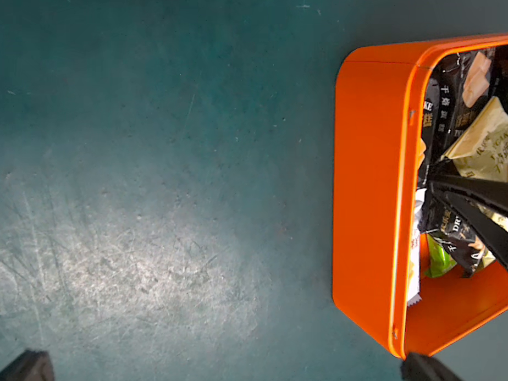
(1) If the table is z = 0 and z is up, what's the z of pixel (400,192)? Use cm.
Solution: Pixel (400,192) is 5.1 cm above the table.
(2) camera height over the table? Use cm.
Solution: The camera is 18.0 cm above the table.
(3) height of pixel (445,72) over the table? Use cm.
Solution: Pixel (445,72) is 2.9 cm above the table.
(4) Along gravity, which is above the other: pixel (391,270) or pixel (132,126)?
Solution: Of pixel (391,270) and pixel (132,126), pixel (391,270) is higher.
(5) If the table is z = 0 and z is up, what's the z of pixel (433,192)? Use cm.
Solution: Measured up from the table, pixel (433,192) is at 3.0 cm.
